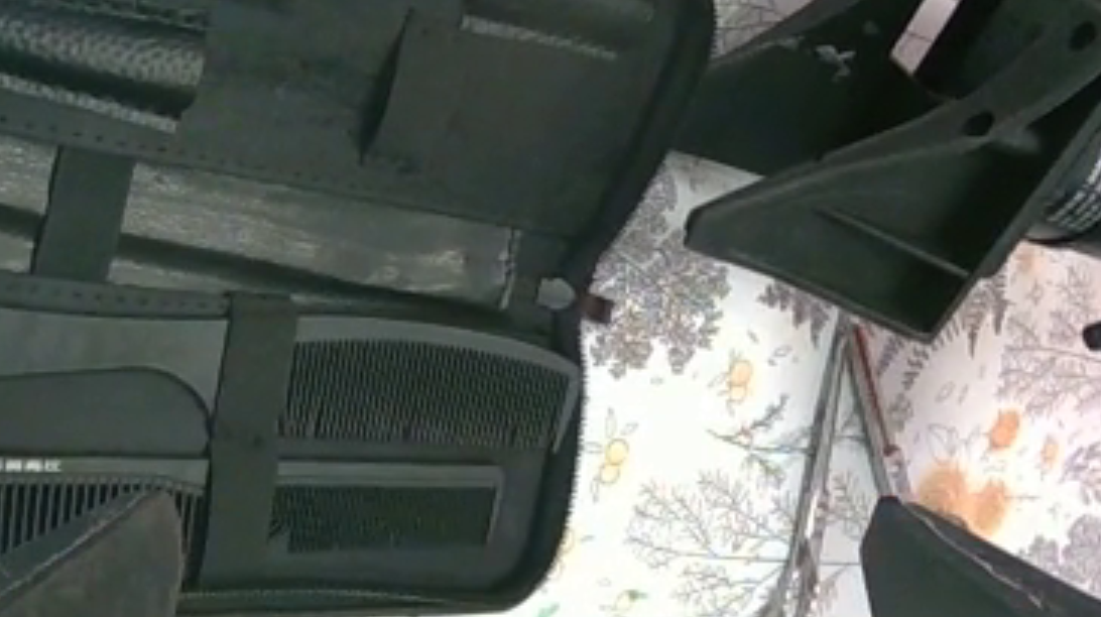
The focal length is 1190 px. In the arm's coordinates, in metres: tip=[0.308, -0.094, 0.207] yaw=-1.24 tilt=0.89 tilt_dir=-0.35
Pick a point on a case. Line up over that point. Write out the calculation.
Case: at (237, 113)
Going straight down, the gripper lands at: (83, 322)
Error right in the image: about 0.038 m
Error up in the image: about 0.049 m
Image right, in the arm's axes = (cos(yaw), sin(yaw)) = (cos(-1.24), sin(-1.24)) = (0.325, -0.946)
Image up, in the arm's axes = (-sin(yaw), cos(yaw)) = (0.946, 0.325)
Move = error right * image right + error up * image up = 0.038 * (0.325, -0.946) + 0.049 * (0.946, 0.325) = (0.059, -0.020) m
Target = tip + move = (0.308, -0.094) + (0.059, -0.020) = (0.367, -0.114) m
Length of the move = sqrt(0.059^2 + (-0.020)^2) = 0.062 m
Lined up before the move (within 0.02 m)? 0.062 >= 0.02, so no
